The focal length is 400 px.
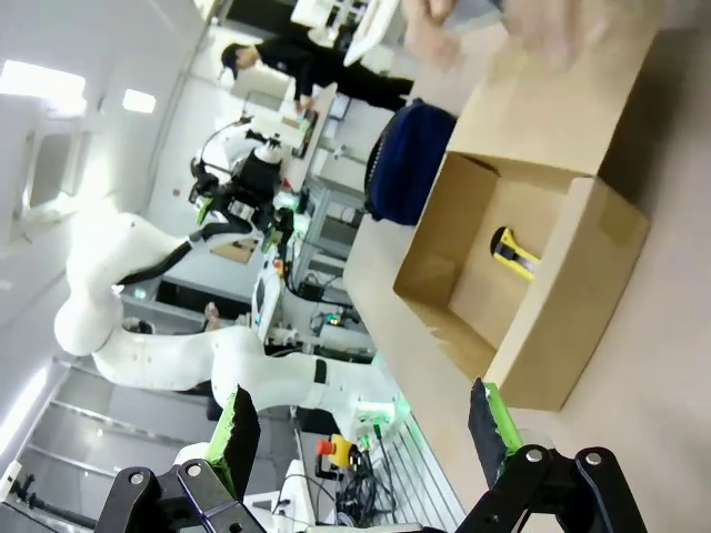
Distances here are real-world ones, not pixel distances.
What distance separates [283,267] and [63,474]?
230.6cm

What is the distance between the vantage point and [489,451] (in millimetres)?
112

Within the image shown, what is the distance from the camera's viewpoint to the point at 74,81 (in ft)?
6.946

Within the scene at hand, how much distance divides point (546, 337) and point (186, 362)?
2.600ft

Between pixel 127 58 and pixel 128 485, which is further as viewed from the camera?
pixel 127 58

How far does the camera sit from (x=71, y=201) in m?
2.748

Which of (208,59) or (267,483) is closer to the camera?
(267,483)

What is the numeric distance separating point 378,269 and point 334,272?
1.803m

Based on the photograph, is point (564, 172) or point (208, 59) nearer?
point (564, 172)

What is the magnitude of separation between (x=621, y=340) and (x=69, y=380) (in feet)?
13.733

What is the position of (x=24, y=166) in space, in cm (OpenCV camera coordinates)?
(-209.3, -69.9, 187.0)

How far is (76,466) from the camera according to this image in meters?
2.276

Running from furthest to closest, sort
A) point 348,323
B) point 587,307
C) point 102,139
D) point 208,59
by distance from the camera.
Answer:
point 208,59
point 102,139
point 348,323
point 587,307

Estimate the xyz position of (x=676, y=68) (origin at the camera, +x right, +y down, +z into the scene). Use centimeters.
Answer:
(29.0, -18.9, 24.6)

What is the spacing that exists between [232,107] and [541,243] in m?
5.739

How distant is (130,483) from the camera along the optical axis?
0.281ft

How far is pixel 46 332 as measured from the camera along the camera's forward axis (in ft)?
8.930

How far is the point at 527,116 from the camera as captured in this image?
33.5 centimetres

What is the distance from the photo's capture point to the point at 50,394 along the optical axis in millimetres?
2760

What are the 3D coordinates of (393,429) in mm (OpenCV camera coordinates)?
(81, 325, 817)

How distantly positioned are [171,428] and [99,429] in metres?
0.704

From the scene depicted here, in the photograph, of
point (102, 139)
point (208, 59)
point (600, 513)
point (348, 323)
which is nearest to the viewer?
point (600, 513)

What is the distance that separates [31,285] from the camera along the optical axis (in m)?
2.340
